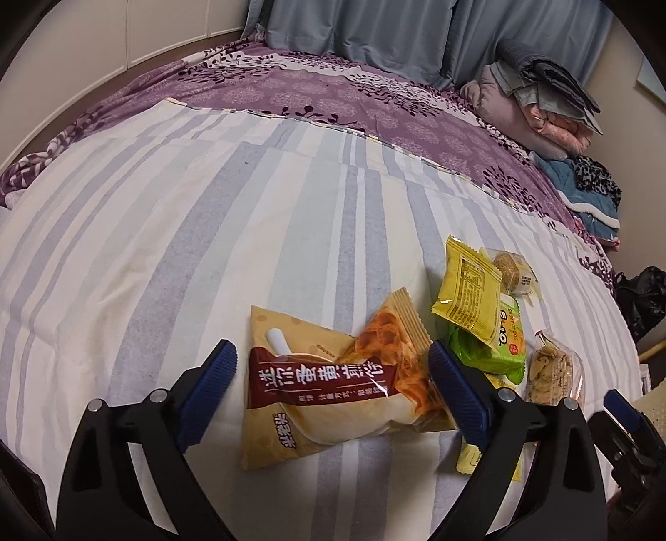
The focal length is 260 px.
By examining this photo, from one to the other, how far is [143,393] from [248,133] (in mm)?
374

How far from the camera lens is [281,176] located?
0.22 metres

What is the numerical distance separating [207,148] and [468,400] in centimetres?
30.0

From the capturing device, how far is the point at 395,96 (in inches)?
26.54

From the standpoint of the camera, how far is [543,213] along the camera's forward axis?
54.5cm

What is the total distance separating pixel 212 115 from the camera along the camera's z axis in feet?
1.21

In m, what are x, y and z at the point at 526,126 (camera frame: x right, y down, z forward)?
(0.896, -0.668, 0.763)

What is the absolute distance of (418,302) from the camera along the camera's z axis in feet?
0.56

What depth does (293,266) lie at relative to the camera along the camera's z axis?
166mm

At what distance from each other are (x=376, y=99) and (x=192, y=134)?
538 mm

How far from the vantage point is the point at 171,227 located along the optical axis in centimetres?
16.1

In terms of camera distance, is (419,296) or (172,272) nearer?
(172,272)

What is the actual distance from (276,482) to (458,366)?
0.324 feet

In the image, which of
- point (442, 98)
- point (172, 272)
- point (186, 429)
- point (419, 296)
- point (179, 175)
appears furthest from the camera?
point (442, 98)

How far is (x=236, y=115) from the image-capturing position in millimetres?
383

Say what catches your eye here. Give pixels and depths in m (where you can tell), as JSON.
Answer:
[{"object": "orange pastry packet", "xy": [396, 346], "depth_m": 0.116}, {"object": "striped sheet", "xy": [167, 233], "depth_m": 0.156}, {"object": "maroon label", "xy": [316, 387], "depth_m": 0.096}, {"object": "green packet", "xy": [491, 354], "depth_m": 0.127}, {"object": "yellow packet", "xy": [468, 291], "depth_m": 0.132}, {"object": "clear cookie bag", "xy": [552, 371]}]

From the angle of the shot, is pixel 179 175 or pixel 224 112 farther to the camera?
pixel 224 112

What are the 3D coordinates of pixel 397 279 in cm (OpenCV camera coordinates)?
(4.8, 0.5, 17.9)
